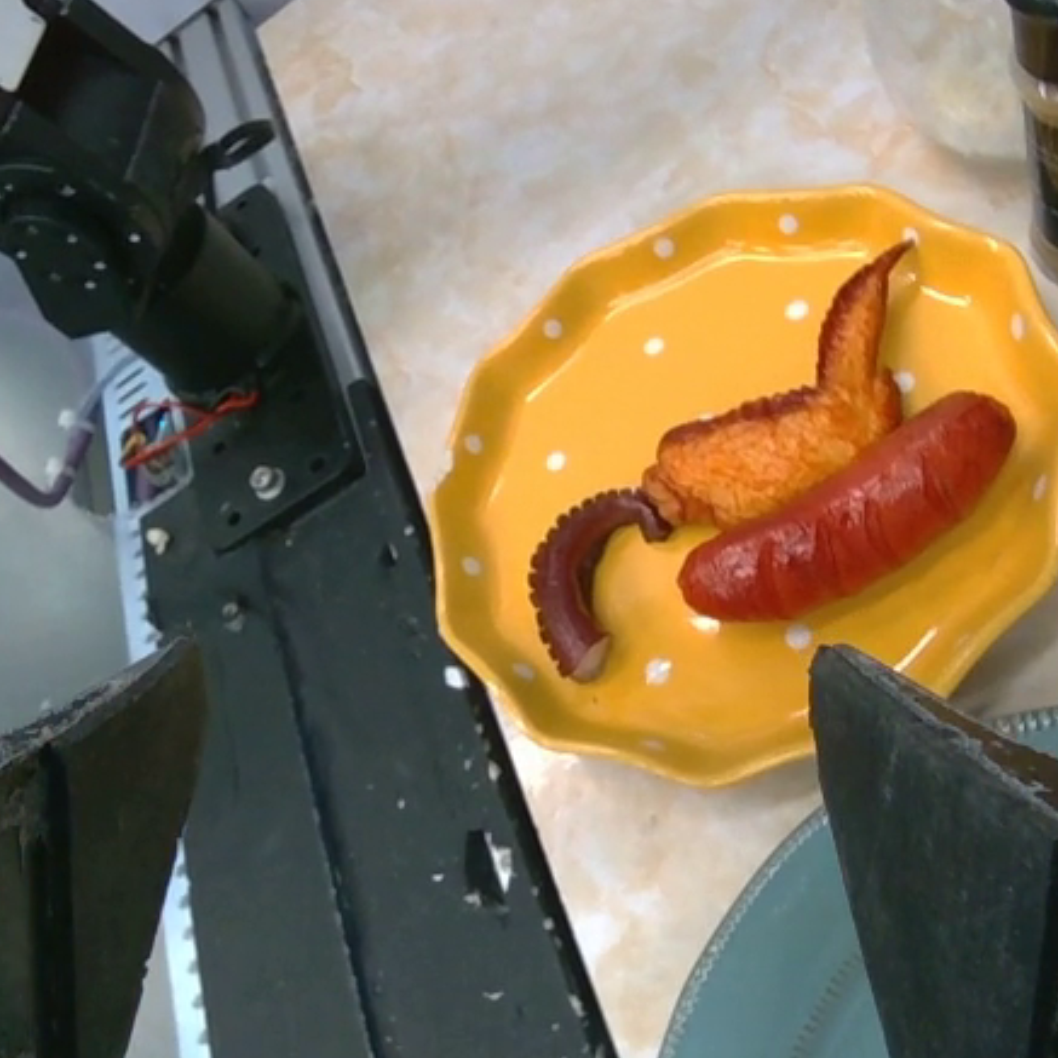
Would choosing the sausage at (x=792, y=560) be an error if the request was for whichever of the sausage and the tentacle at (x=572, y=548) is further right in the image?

no

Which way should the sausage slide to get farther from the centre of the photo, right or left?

right

